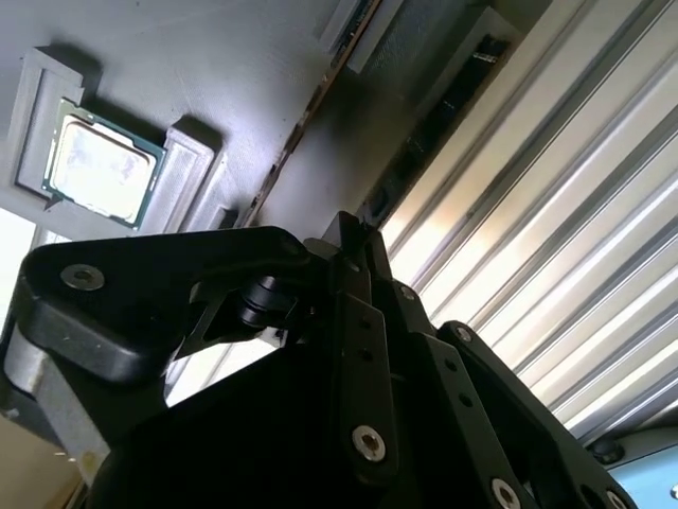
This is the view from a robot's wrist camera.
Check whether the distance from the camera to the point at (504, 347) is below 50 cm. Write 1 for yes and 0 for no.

1

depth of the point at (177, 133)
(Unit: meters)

0.147 m.

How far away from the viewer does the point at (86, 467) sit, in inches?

2.4 in.

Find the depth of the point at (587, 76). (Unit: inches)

6.1 in.

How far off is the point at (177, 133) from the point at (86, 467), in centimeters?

11.6 cm.

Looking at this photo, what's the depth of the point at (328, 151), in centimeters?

15.9 cm.

